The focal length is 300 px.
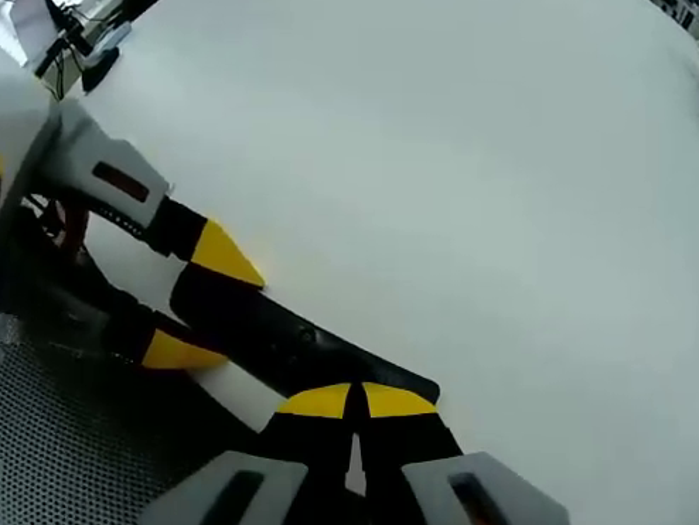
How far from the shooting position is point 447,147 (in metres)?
0.163

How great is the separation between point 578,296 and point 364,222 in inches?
5.06

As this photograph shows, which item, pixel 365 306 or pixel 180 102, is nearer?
pixel 365 306

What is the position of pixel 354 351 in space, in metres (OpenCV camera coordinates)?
(0.002, 0.042, 0.138)

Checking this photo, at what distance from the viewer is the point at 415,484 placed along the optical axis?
48 mm

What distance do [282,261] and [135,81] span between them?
1.150ft

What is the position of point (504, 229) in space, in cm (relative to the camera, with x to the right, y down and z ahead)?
(8.4, -1.7, 14.6)

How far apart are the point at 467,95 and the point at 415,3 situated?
0.156 meters

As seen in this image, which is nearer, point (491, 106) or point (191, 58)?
point (491, 106)

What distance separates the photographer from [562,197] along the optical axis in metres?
0.144

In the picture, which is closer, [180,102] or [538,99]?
[538,99]

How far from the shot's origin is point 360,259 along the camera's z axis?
154 mm

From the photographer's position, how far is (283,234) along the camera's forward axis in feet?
0.539

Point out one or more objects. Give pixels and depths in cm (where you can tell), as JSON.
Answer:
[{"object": "remote control", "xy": [289, 334], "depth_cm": 14.1}, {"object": "table", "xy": [473, 122], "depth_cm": 16.6}, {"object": "chair", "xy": [48, 476]}]

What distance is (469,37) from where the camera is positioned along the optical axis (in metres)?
0.190

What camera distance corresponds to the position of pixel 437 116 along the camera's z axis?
170 millimetres

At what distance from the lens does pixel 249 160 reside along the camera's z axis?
0.182 m

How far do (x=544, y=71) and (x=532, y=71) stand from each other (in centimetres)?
1.3
